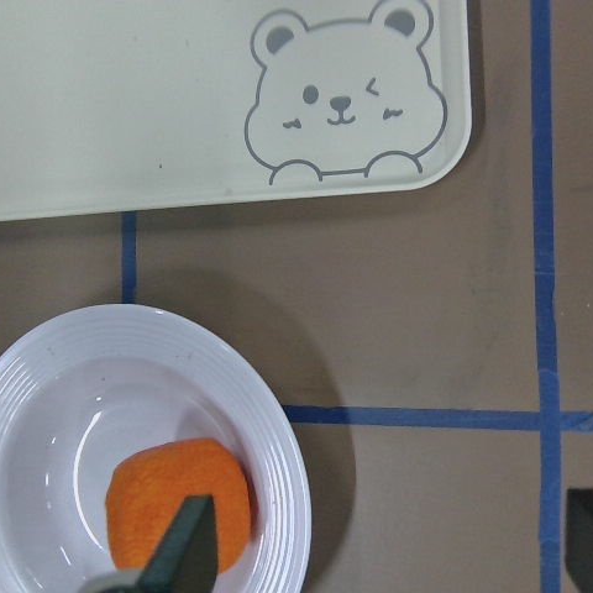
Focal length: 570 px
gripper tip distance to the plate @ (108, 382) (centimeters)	23.0
